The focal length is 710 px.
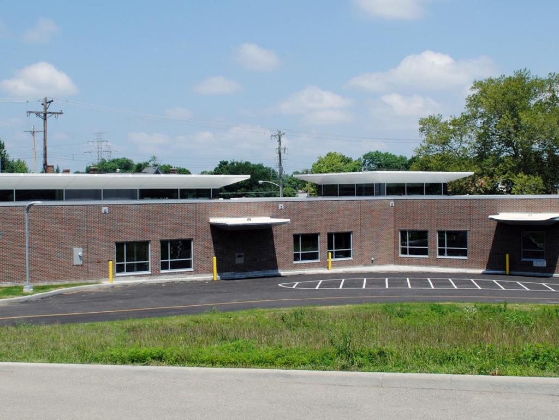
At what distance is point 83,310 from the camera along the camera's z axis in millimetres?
26530

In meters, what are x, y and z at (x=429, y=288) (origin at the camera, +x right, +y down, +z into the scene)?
(6.98, 3.64, 33.06)

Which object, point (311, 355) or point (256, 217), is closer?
point (311, 355)

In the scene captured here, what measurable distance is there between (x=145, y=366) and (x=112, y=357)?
1.46 meters

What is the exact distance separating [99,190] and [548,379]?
96.7 ft

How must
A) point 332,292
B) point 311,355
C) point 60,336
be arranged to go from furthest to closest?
point 332,292 > point 60,336 > point 311,355

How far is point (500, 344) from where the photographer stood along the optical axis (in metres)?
14.0

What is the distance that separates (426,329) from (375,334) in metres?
1.55

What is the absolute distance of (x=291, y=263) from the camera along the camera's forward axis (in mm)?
40356

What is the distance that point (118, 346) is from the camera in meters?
15.2

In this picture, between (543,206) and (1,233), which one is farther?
(543,206)

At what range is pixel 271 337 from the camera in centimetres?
1615

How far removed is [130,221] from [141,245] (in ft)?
4.67

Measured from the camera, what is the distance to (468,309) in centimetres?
2327

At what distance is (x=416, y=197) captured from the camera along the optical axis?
42.9 metres

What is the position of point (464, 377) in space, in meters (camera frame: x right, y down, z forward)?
(2.77, 2.49, 10.65)

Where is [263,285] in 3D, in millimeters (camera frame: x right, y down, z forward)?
(-768, 3679, 34774)

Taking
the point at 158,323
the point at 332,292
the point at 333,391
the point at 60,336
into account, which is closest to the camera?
the point at 333,391

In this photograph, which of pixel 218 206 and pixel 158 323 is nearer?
pixel 158 323

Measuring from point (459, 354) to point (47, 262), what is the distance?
25.7m

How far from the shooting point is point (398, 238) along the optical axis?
1703 inches

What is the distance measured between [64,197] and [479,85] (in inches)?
1745

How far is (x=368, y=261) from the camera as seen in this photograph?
42.8 metres
